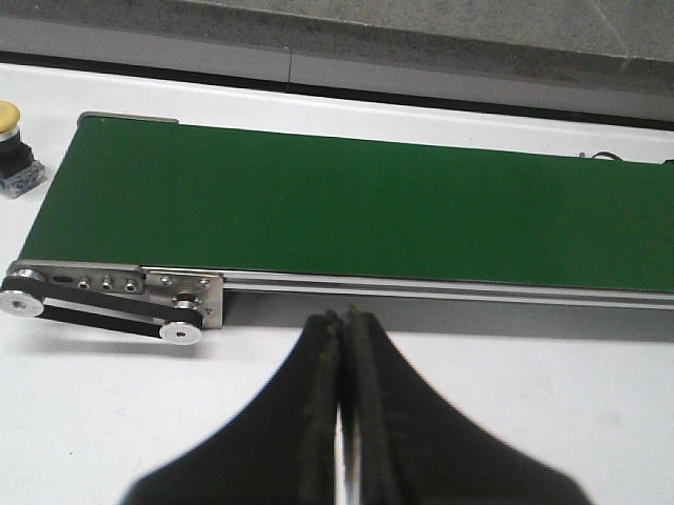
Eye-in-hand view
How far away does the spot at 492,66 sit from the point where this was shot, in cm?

58.4 centimeters, roughly.

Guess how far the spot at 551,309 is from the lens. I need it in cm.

Estimated at 45.0 centimeters.

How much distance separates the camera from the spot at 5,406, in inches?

Maybe 13.1 inches.

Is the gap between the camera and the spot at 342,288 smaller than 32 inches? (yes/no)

yes

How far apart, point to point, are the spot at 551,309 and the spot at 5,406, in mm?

Best guess: 417 millimeters.

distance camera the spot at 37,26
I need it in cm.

It's roughly 54.0 centimeters from the lens.

